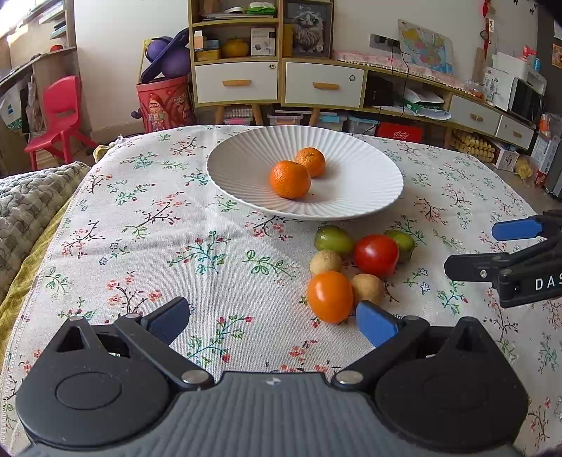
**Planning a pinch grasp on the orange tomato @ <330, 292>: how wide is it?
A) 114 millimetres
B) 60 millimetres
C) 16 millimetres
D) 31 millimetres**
D

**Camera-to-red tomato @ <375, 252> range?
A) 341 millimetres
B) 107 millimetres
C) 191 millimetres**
C

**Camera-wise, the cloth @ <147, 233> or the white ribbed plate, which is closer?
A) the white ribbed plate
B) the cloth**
B

